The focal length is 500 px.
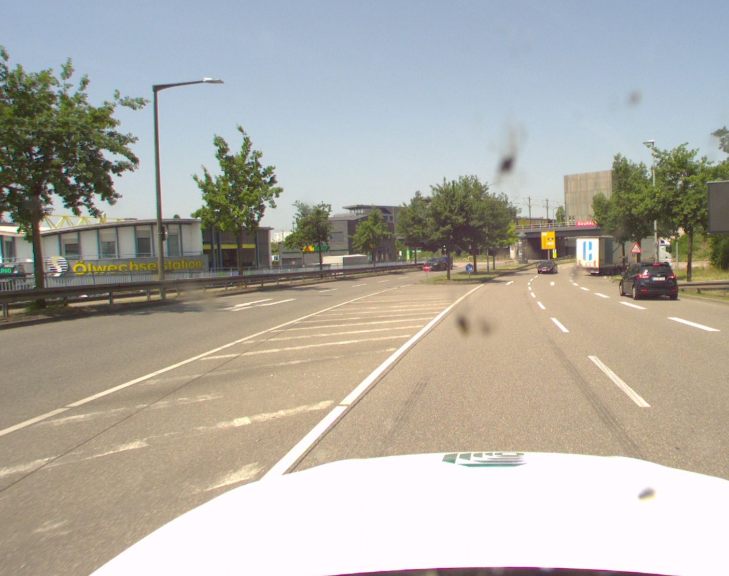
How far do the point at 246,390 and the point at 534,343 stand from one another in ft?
17.2

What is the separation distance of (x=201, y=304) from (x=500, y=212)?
34.1 metres

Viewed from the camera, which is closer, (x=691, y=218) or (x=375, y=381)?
(x=375, y=381)

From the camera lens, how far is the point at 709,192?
1796cm

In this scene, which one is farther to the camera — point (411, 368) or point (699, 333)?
point (699, 333)

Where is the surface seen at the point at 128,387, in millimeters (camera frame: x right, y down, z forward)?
(-2853, 1230, 7316)

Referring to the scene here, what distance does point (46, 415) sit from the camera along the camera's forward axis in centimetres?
615

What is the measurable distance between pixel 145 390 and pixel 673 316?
12.8 metres

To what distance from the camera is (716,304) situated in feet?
51.9

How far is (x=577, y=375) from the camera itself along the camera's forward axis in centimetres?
647

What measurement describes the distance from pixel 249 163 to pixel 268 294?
7.23m

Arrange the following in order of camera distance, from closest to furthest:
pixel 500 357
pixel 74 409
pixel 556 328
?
pixel 74 409
pixel 500 357
pixel 556 328

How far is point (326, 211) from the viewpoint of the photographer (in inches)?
1571

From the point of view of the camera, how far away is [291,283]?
34833mm

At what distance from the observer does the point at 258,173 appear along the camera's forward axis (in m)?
30.5

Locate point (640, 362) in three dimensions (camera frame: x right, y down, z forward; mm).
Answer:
(4271, 1163, 7106)

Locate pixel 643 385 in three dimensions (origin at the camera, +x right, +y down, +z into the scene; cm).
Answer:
(344, 122, 567)

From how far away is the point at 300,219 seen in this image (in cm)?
4113

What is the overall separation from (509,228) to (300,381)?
54284 millimetres

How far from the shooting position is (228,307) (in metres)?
19.7

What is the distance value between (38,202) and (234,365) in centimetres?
1178

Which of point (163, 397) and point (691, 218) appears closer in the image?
point (163, 397)

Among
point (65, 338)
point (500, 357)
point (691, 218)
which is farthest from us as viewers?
point (691, 218)
